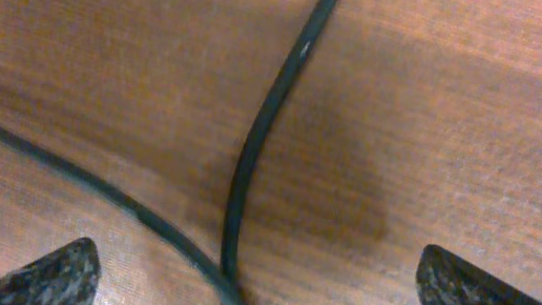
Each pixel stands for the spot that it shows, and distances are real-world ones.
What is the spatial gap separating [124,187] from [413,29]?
120 mm

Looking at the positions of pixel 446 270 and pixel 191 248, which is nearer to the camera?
pixel 446 270

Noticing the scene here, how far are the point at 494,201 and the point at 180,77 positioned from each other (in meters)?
0.118

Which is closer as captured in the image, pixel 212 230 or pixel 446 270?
pixel 446 270

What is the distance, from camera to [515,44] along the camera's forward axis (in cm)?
11.6

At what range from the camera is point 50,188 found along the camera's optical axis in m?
0.130

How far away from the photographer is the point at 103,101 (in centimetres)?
13.0

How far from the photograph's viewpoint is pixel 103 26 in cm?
13.2

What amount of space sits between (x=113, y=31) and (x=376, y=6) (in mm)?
101

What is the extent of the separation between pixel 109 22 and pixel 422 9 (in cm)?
11.8

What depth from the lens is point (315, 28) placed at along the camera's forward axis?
0.397 ft

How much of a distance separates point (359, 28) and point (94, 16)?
0.340 ft

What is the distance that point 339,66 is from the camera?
0.398 feet

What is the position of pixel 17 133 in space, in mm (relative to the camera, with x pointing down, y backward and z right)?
(-8, -133, -101)

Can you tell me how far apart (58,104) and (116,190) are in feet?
0.139

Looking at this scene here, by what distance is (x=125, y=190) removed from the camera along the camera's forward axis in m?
0.127

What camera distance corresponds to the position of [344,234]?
118 mm

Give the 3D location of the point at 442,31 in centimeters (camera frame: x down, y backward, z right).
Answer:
(-4.3, -11.8, 6.0)

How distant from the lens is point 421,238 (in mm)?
115

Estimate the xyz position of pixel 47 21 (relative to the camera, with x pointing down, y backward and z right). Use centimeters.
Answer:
(-5.3, -13.4, -9.1)
